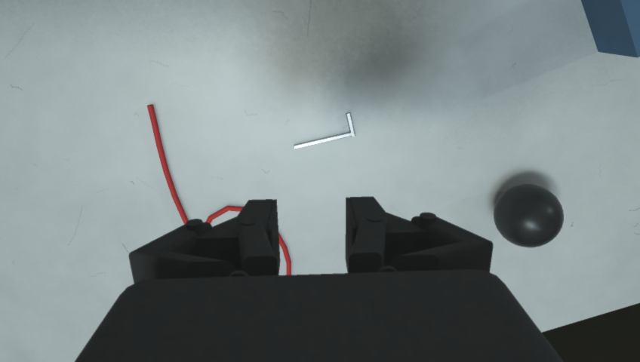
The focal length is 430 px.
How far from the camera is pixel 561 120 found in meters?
0.270

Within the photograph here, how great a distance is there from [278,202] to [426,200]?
0.328 feet

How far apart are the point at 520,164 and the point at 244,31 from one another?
193 mm

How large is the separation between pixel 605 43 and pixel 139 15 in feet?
0.871

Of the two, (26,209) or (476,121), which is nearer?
(476,121)

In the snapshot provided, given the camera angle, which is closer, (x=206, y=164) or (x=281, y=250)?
(x=206, y=164)

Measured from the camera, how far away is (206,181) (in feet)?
0.940

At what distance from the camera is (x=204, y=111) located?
270mm

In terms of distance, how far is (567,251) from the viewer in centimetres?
30.4

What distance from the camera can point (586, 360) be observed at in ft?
1.615

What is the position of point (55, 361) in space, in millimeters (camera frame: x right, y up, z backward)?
(-210, -144, -344)

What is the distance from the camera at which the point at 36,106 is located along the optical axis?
0.883ft

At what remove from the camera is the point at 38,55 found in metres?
0.258

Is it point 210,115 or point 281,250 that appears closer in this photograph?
point 210,115

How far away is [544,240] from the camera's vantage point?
25.8cm

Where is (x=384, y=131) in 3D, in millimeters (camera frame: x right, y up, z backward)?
(41, 31, -273)

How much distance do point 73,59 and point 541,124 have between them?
28.9cm
